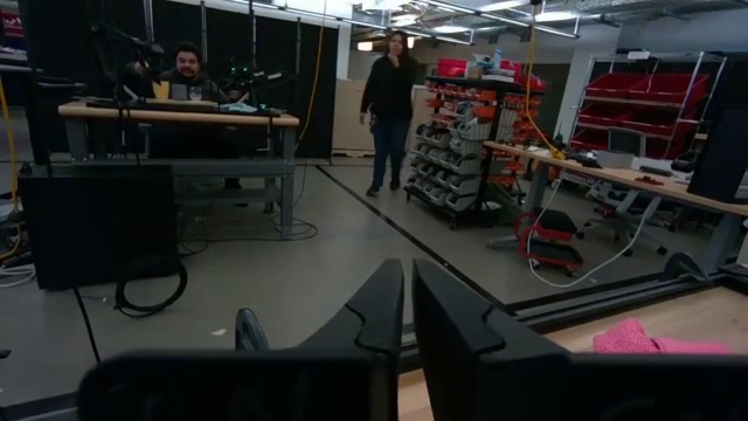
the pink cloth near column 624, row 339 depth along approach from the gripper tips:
20.5 cm
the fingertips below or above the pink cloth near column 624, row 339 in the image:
above
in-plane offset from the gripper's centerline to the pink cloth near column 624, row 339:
right by 23.0 cm / down by 18.3 cm
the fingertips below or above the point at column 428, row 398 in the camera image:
above
